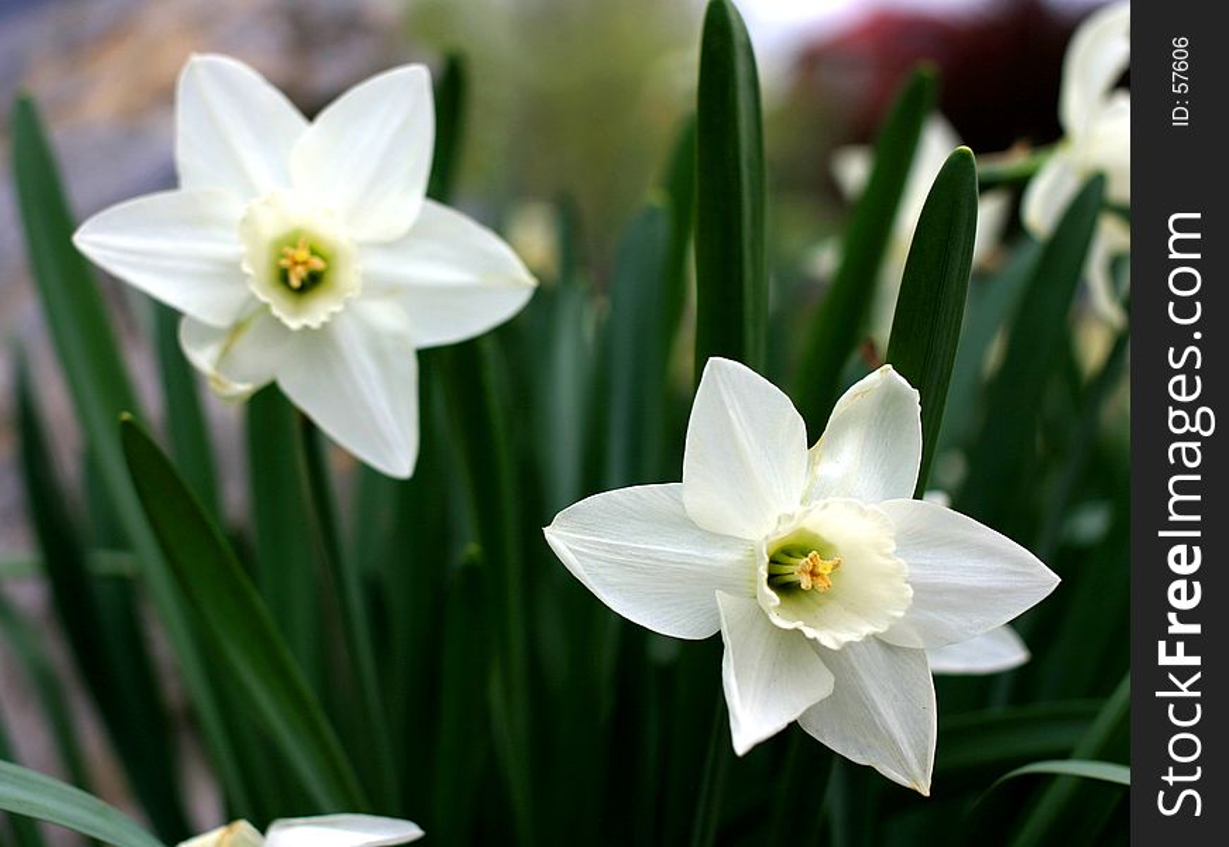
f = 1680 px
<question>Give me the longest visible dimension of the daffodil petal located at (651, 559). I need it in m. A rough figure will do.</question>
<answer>0.03 m</answer>
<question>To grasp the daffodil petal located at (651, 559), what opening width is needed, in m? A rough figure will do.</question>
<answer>0.02 m</answer>
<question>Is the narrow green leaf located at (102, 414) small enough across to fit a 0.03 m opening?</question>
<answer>yes</answer>
